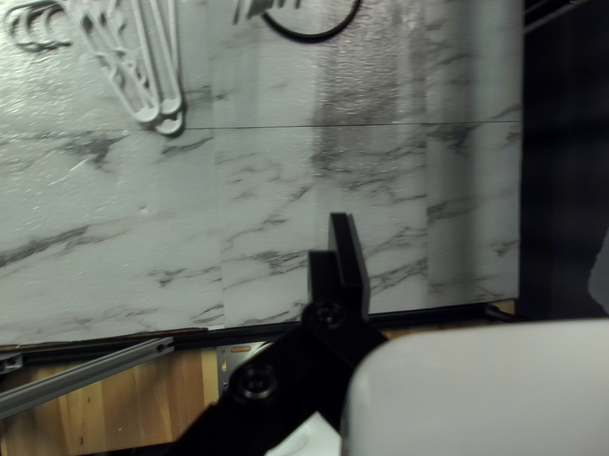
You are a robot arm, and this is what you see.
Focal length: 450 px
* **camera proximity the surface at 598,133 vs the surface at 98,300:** the surface at 98,300
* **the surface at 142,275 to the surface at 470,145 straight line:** 20 in
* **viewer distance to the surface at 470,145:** 26 in
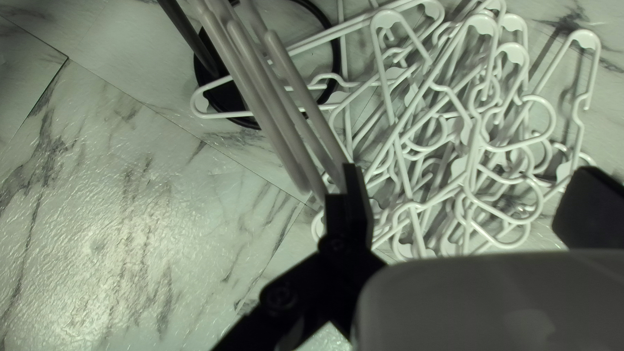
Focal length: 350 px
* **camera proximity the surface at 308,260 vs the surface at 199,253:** the surface at 308,260
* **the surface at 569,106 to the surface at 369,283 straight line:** 17 in
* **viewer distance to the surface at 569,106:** 15 in
